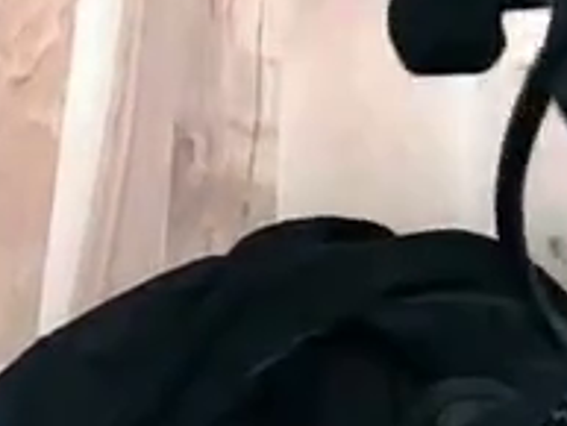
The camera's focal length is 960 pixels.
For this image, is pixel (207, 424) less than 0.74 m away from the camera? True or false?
True
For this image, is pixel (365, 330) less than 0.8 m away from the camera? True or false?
True
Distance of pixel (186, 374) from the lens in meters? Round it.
Around 0.32 m
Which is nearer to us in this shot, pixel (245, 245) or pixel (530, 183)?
Pixel (245, 245)
